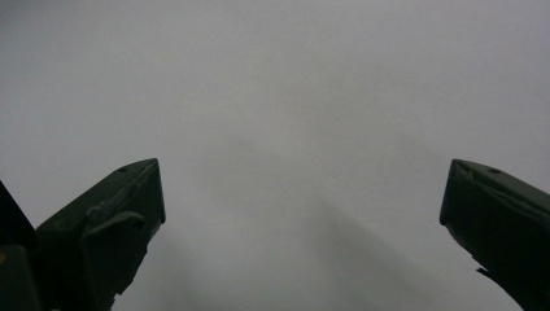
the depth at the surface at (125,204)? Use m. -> 0.069 metres
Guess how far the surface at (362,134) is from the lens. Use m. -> 0.172 metres
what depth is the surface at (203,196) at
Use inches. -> 6.6 inches
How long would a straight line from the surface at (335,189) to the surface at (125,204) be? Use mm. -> 116 millimetres
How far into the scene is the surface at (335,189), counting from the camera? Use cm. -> 16.0 centimetres
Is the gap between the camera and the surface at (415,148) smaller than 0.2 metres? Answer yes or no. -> yes
